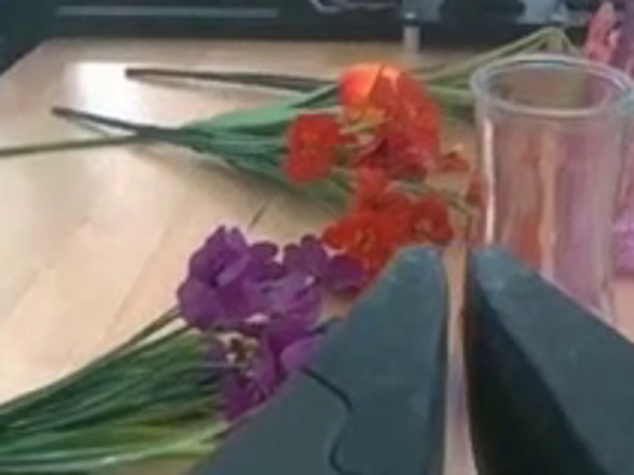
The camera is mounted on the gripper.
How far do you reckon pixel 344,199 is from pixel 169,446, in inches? Roughly 7.3in
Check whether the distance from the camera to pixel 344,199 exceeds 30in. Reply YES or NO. NO
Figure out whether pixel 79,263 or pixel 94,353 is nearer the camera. Pixel 94,353
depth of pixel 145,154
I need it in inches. Roughly 22.4in
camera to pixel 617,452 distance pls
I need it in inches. Roughly 2.6in
